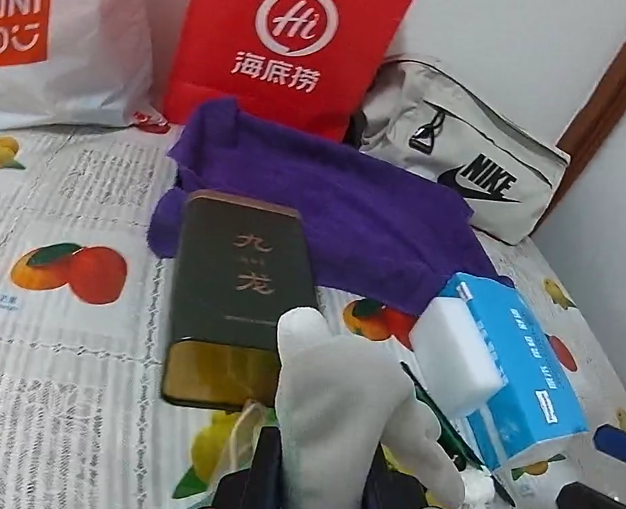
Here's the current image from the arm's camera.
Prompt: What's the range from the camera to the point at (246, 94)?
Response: Approximately 17.7 in.

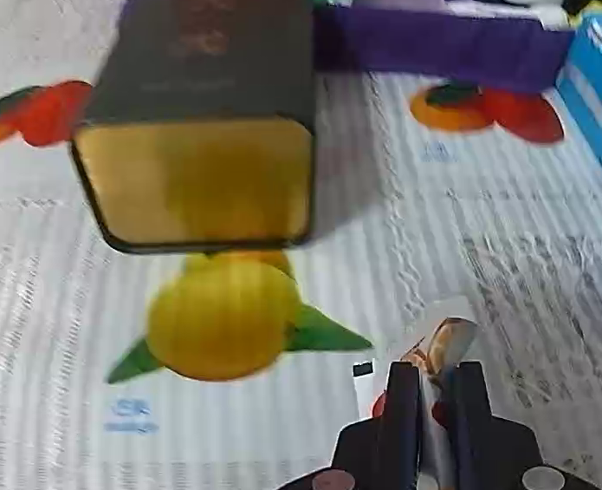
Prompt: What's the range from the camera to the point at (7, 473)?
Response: Approximately 5.6 in.

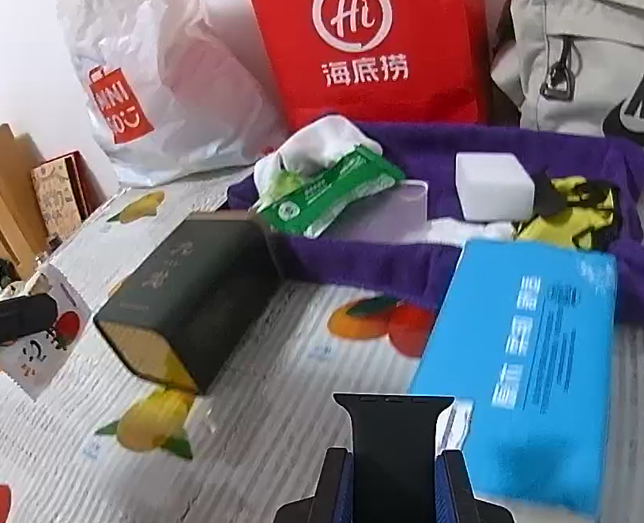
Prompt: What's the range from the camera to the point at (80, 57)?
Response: Approximately 19.8 in.

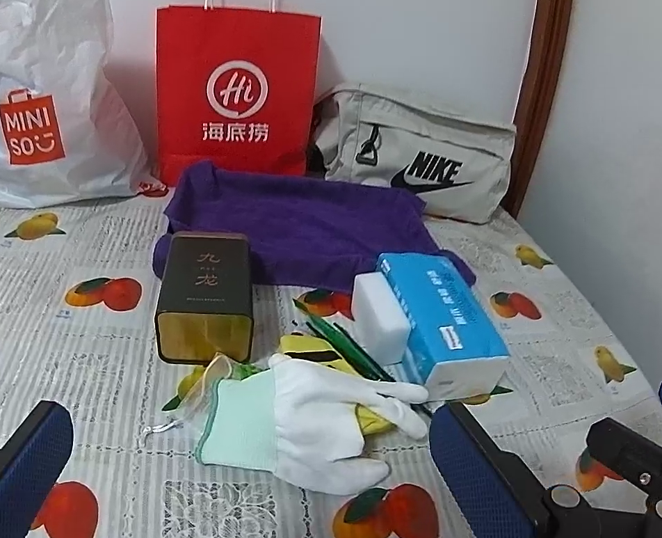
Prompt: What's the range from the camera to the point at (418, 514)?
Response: Approximately 11.0 in.

